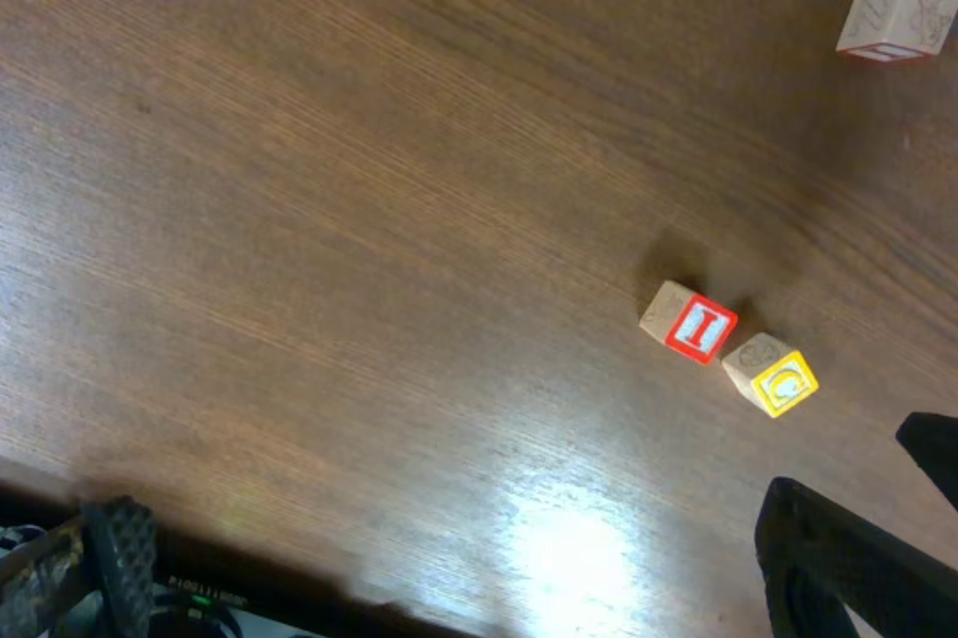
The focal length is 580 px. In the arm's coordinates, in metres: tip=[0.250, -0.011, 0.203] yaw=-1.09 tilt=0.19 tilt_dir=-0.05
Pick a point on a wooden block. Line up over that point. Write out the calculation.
Wooden block: at (896, 29)
Going straight down, the gripper lands at: (396, 267)
Gap right in the image ≈ 0.225 m
Gap up in the image ≈ 0.113 m
Image right, in the arm's axes = (cos(yaw), sin(yaw)) = (cos(-1.09), sin(-1.09)) = (0.462, -0.887)
Image up, in the arm's axes = (-sin(yaw), cos(yaw)) = (0.887, 0.462)
Move = gap right × image right + gap up × image up = 0.225 × (0.462, -0.887) + 0.113 × (0.887, 0.462) = (0.204, -0.147) m
Target = tip + move = (0.250, -0.011) + (0.204, -0.147) = (0.454, -0.158) m
Distance to move = √(0.204² + (-0.147)²) = 0.251 m
Lined up already (within 0.02 m)? 0.251 ≥ 0.02, so no
